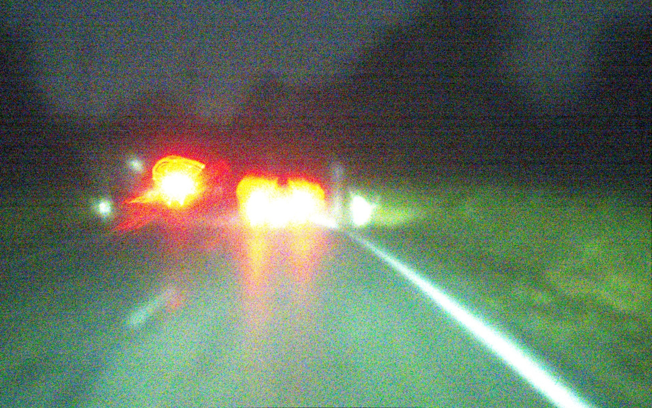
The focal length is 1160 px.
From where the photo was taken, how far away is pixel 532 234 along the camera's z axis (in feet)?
102

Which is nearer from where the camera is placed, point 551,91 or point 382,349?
point 382,349

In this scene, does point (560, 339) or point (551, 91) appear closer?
point (560, 339)

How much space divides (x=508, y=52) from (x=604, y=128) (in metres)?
17.8

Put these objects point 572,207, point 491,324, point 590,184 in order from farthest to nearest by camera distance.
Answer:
point 590,184, point 572,207, point 491,324

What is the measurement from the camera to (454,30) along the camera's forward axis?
4626cm

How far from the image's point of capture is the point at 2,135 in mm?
45755

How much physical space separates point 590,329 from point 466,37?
34780 mm

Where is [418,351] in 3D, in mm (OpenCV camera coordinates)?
(860, 1370, 10617)

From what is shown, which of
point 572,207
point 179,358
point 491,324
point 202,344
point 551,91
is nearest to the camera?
point 179,358

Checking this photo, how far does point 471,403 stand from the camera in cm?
788

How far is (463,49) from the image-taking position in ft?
152

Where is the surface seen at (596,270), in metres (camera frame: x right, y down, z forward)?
(5.16, 1.33, 21.97)

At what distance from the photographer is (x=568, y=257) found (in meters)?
24.7

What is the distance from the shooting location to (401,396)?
837 cm

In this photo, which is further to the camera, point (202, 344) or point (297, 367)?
point (202, 344)

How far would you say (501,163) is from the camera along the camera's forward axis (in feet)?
153

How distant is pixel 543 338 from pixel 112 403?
515 cm

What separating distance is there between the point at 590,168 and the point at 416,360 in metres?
22.7

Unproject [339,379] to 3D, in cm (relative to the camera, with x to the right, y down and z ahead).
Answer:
(12, 138, 901)

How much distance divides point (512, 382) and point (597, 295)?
349 inches

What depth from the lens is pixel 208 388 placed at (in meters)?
8.63

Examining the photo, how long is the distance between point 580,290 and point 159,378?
10.4 metres
